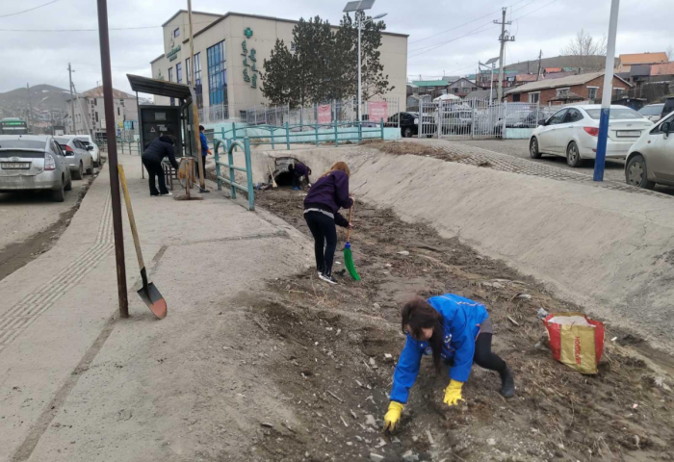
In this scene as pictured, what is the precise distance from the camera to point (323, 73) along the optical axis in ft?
117

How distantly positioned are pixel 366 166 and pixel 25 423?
12828mm

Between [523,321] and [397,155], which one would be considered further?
[397,155]

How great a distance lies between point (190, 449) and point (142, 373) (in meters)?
0.86

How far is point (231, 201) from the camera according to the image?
10.4 meters

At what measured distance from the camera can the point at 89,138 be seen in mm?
25172

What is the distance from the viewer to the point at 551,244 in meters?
6.47

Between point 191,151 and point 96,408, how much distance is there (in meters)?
11.5

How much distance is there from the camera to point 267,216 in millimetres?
8734

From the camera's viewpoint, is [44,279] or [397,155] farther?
[397,155]

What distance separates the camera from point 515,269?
645 cm

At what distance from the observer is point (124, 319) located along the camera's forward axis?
13.5 feet

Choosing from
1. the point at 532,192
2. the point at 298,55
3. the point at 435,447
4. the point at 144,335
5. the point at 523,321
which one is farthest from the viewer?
the point at 298,55

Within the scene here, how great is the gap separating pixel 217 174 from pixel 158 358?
355 inches

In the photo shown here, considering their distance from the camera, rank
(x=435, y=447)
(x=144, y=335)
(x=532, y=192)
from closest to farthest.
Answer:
(x=435, y=447) → (x=144, y=335) → (x=532, y=192)

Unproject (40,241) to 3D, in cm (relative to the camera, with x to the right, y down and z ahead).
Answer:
(-472, 16, 805)

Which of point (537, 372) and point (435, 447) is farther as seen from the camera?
point (537, 372)

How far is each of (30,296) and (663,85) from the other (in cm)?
4839

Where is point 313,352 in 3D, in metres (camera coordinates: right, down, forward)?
(-0.18, 0.94, 3.90)

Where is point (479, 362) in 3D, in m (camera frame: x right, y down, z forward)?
(0.95, 0.88, 3.37)

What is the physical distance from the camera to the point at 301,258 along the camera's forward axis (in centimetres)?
630

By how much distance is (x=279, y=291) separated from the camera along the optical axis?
195 inches

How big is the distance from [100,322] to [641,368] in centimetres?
427
